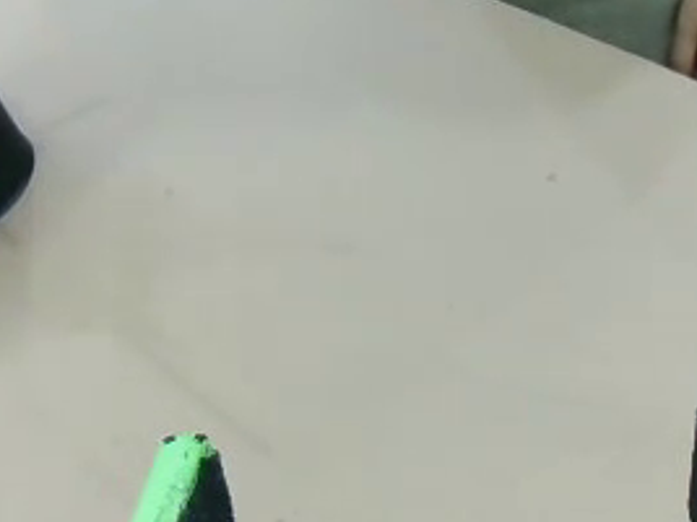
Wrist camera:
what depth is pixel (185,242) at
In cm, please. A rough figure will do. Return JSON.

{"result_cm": 47}

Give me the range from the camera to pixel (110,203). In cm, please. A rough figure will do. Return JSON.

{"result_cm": 49}

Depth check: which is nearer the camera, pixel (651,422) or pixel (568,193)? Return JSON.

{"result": "pixel (651,422)"}

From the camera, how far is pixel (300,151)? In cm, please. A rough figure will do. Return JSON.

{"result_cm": 49}

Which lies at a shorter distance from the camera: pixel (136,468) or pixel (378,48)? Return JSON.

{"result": "pixel (136,468)"}

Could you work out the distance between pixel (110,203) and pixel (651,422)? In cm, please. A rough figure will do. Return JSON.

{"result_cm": 29}

